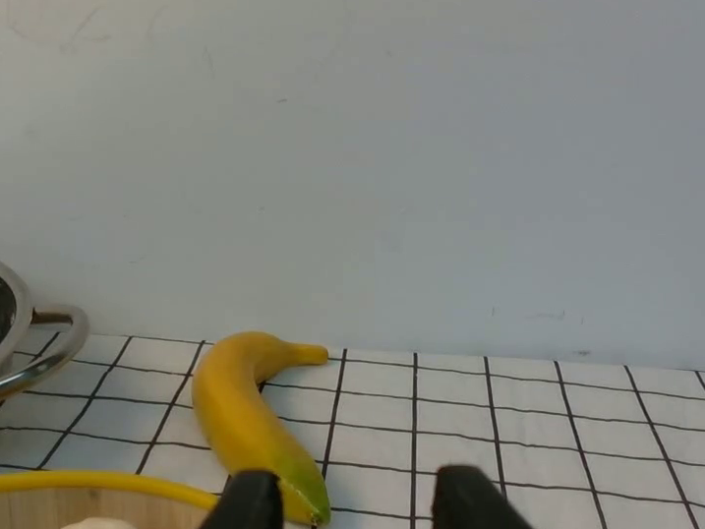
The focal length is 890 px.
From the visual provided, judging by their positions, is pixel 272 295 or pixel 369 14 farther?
pixel 272 295

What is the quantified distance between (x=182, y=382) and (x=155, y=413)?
0.039 metres

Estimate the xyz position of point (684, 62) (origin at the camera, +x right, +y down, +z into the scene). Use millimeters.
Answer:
(191, -116, 527)

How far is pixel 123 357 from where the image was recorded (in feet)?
1.883

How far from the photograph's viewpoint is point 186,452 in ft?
1.557

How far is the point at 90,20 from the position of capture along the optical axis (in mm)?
532

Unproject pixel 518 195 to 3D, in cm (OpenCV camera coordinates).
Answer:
(10.4, -4.3, 56.2)

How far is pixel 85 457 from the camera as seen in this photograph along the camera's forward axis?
46.5cm

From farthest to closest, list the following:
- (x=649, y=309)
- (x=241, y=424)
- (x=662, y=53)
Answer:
(x=649, y=309) → (x=662, y=53) → (x=241, y=424)

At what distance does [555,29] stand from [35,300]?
375mm

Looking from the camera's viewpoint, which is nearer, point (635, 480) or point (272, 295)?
point (635, 480)

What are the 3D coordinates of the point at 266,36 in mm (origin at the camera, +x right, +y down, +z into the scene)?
(-51, -135, 533)

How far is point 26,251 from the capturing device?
58.8 cm

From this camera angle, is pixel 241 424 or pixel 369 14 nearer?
pixel 241 424

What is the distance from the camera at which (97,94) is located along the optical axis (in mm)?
548

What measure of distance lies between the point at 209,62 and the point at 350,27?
8.7 centimetres

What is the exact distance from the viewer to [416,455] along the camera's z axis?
0.484m

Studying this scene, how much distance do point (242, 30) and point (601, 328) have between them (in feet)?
0.983

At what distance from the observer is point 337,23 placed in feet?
1.737

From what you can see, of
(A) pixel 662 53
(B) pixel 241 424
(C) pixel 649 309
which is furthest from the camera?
(C) pixel 649 309

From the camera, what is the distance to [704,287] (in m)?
0.582

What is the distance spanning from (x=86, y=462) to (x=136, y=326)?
15.8cm

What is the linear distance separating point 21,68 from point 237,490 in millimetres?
496
